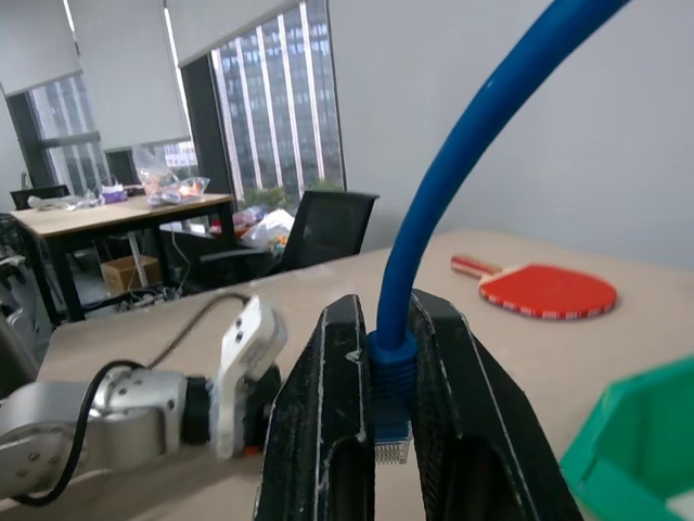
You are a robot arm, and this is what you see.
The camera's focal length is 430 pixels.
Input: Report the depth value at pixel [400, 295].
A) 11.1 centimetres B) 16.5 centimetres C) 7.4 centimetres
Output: C
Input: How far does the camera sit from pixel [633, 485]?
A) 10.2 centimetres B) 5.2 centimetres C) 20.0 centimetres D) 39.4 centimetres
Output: C
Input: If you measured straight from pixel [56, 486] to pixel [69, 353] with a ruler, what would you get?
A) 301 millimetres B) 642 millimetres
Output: A
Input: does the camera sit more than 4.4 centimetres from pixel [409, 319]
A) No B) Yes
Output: B
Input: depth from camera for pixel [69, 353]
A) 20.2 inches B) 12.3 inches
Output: A
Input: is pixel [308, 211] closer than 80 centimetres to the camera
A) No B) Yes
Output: A
